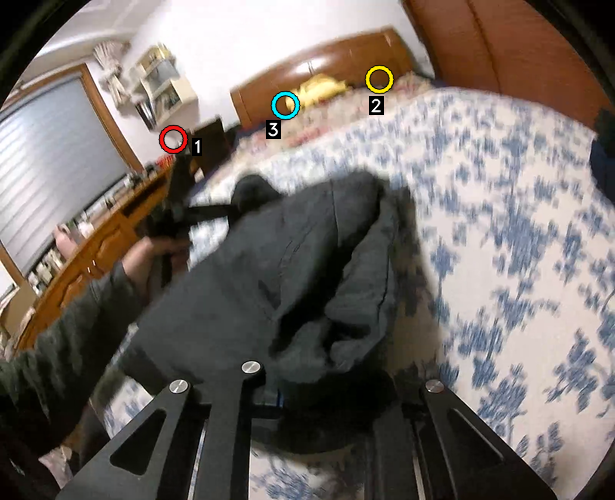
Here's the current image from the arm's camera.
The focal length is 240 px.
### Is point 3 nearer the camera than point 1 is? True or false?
True

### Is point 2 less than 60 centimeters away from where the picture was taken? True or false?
False

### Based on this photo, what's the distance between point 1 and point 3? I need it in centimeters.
Roughly 114 centimeters

